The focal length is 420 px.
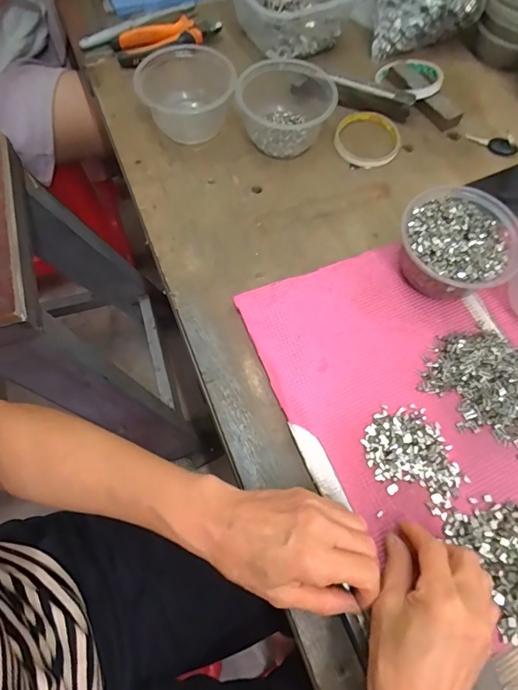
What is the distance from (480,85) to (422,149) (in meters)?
0.15

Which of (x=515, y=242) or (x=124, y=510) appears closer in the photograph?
(x=124, y=510)

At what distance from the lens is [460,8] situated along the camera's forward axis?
1.836ft

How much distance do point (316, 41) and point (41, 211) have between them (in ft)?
1.61

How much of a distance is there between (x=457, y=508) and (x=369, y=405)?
4.36 inches

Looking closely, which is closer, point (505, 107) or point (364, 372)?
point (364, 372)

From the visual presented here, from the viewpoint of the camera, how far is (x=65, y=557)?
44.2 centimetres

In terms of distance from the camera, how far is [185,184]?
1.649ft

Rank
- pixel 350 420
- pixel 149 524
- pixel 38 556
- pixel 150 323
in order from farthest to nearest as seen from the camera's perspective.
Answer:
1. pixel 150 323
2. pixel 38 556
3. pixel 350 420
4. pixel 149 524

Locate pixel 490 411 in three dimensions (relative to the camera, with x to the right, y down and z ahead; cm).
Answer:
(21.2, 6.1, 38.8)

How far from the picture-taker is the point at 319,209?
494 millimetres

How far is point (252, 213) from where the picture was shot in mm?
491

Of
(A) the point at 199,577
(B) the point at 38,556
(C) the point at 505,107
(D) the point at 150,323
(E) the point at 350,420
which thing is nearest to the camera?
(E) the point at 350,420

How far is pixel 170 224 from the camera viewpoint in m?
0.47

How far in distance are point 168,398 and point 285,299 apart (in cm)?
60.1

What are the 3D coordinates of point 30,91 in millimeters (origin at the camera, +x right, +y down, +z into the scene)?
(-404, -449, 750)

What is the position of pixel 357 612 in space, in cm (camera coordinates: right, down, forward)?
(7.0, 19.0, 30.1)

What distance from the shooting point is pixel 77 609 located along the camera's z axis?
1.312 feet

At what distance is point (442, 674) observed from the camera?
24.7 centimetres

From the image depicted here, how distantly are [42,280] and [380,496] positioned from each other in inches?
44.21

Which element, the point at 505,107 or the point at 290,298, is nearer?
the point at 290,298

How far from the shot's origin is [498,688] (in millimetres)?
311

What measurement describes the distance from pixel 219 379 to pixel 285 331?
8.1 centimetres
